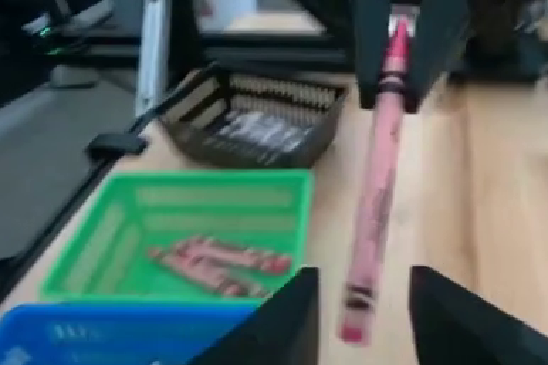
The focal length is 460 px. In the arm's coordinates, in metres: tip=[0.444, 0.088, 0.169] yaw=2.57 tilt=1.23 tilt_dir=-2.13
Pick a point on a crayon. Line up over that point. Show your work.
Crayon: pixel (375, 181)
Going straight down, the gripper lands at: (371, 282)
Offset right in the image: about 0.001 m
Offset up in the image: about 0.020 m
Image right, in the arm's axes = (cos(yaw), sin(yaw)) = (cos(2.57), sin(2.57)) = (-0.841, 0.541)
Image up, in the arm's axes = (-sin(yaw), cos(yaw)) = (-0.541, -0.841)
Move = offset right * image right + offset up * image up = 0.001 * (-0.841, 0.541) + 0.020 * (-0.541, -0.841) = (-0.012, -0.016) m
New position = tip + move = (0.444, 0.088) + (-0.012, -0.016) = (0.432, 0.072) m
Distance to move = sqrt((-0.012)^2 + (-0.016)^2) = 0.02000 m
Already lined up (within 0.02 m)? 0.02000 >= 0.02, so no
